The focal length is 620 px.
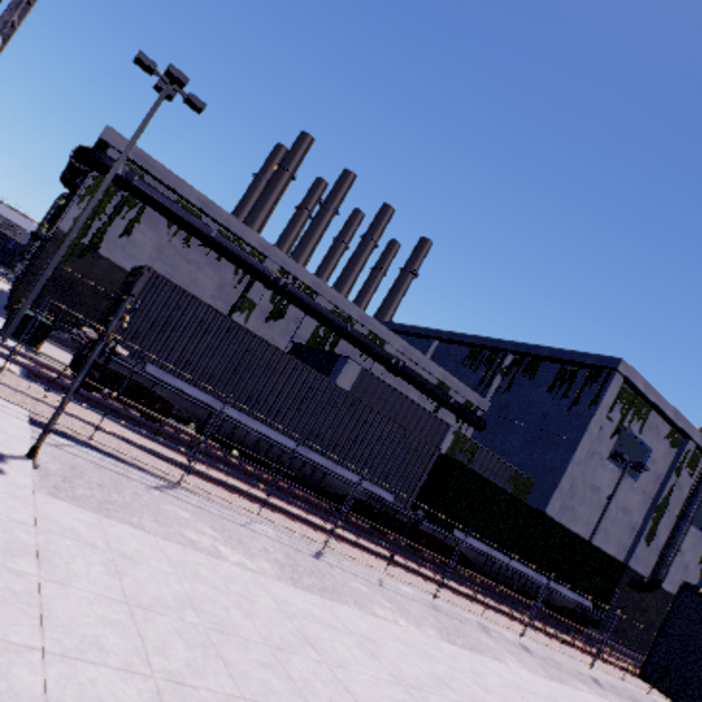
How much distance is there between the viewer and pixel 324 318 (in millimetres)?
38447

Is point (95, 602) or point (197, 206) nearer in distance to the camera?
point (95, 602)

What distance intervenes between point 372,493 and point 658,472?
29733 mm

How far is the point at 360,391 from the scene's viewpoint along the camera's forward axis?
32523mm

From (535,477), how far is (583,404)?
18.8ft

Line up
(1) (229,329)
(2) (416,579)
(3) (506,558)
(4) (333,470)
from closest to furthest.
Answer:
(2) (416,579)
(1) (229,329)
(4) (333,470)
(3) (506,558)

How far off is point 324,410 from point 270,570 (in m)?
9.59

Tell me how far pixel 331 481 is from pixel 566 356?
25.7 metres

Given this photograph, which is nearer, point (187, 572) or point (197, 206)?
point (187, 572)

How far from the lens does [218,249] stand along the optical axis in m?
35.1

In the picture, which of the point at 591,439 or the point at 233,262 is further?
the point at 591,439

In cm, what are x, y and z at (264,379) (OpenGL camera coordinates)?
(-274, -100, -1985)

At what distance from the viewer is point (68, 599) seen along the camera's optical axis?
5.48m

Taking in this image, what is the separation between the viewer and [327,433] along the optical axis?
829 inches

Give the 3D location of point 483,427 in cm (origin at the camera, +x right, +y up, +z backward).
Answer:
(1001, -591, -4547)

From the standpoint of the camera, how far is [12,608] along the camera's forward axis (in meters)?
4.87

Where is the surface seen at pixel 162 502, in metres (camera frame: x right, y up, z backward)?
(-3.54, -2.91, -11.64)

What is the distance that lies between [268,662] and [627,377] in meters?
36.8

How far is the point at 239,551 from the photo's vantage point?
11.5 meters

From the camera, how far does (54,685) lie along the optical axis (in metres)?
4.17

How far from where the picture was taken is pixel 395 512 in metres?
22.6

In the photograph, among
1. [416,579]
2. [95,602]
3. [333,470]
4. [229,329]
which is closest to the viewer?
[95,602]

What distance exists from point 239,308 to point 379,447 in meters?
17.1
